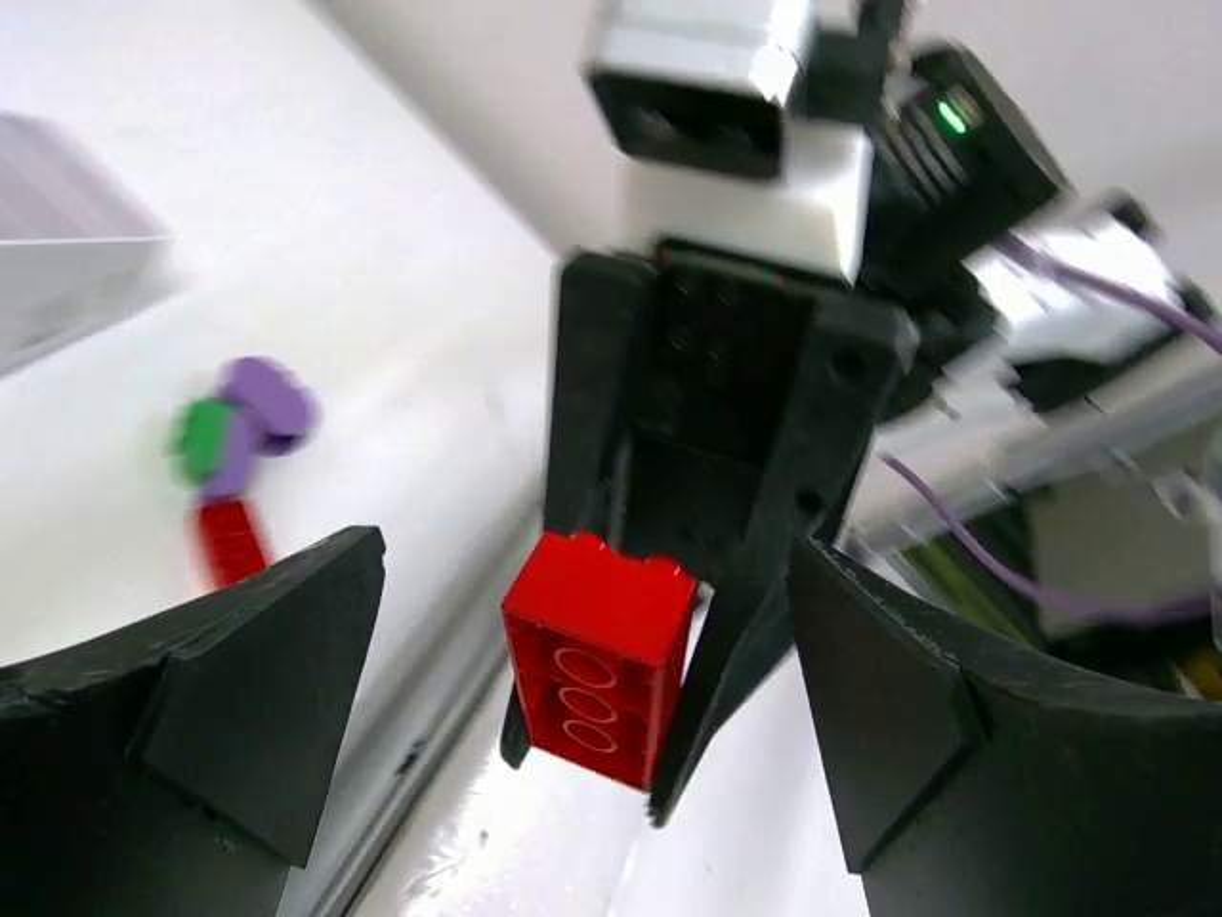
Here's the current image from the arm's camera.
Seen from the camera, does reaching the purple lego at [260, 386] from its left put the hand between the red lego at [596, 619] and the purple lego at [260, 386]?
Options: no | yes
no

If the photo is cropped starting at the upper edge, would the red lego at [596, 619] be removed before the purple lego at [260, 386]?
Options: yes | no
no

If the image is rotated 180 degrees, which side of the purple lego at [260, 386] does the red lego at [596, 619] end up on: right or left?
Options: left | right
left

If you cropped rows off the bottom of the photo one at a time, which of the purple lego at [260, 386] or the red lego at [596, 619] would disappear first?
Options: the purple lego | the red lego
the red lego

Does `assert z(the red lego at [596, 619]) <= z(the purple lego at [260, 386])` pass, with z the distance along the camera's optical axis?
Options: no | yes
yes

